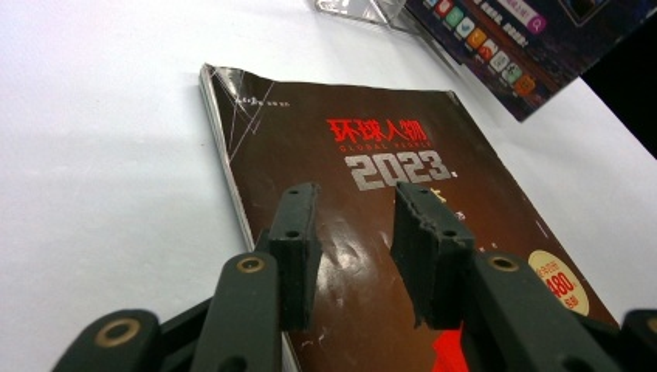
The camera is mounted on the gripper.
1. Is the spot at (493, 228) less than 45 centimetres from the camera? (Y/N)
Y
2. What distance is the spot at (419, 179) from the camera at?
about 20.8 centimetres
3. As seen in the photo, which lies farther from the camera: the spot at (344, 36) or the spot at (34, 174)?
the spot at (344, 36)
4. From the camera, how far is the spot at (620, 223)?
about 30.9 centimetres
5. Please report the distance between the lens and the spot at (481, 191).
about 22.8 centimetres
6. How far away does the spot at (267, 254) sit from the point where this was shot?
about 7.3 centimetres
